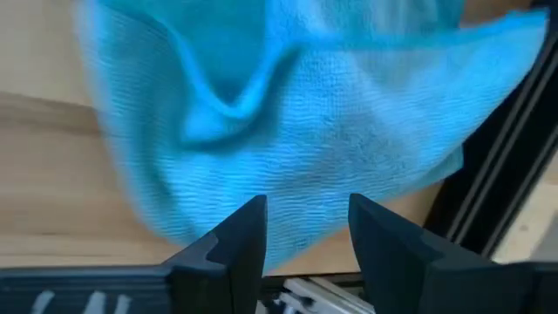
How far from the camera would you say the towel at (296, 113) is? 14.0 cm
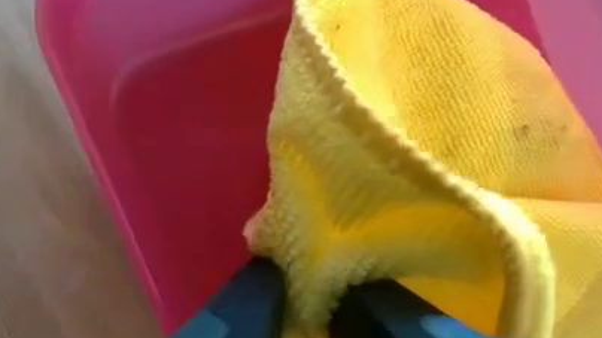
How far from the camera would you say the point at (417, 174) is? 9.3 cm
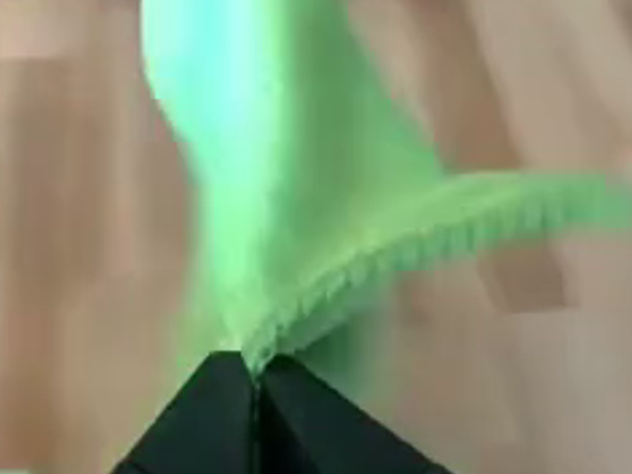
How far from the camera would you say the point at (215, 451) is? 7.6 cm
